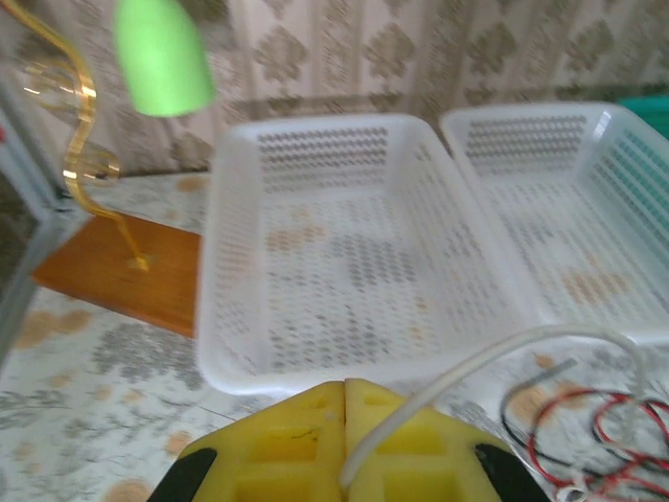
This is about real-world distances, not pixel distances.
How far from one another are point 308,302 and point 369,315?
6.7cm

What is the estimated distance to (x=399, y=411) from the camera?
0.073 meters

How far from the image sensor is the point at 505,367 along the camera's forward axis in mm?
405

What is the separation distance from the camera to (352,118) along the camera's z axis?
515 millimetres

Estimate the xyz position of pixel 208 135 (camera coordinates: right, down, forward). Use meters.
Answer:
(-0.186, -0.167, 0.583)

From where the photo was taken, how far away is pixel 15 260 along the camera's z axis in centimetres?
53.3

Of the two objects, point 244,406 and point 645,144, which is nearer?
point 244,406

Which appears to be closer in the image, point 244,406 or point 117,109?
point 244,406

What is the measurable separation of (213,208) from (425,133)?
27.3 cm

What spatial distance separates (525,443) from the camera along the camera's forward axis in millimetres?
356

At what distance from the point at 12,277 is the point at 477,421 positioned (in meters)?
0.580

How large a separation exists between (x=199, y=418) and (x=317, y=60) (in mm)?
440

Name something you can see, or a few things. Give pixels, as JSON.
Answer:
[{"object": "white wire", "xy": [491, 356]}]

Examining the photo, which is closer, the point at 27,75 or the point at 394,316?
the point at 394,316

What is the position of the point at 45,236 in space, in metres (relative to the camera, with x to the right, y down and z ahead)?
(-0.393, -0.020, 0.541)

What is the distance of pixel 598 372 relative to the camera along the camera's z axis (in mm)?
403

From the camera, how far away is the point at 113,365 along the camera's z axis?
0.396 m

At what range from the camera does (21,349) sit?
0.405 metres
